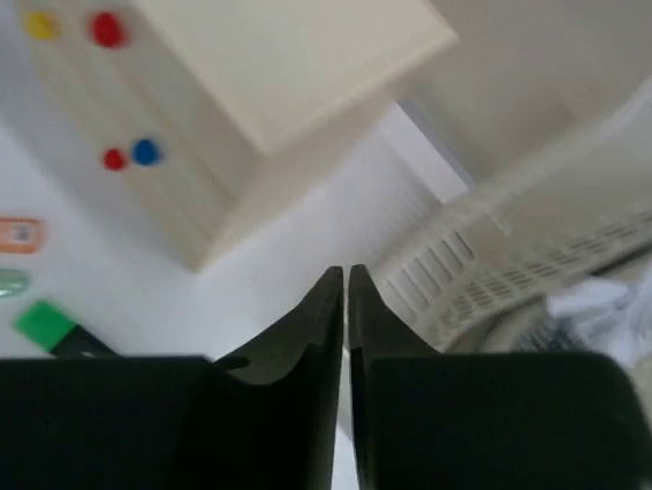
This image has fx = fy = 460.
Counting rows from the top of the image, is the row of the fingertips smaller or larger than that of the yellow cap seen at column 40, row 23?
larger
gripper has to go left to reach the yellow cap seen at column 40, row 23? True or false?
true
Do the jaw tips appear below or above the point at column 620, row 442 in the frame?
above
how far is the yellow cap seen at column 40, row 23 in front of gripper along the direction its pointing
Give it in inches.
8
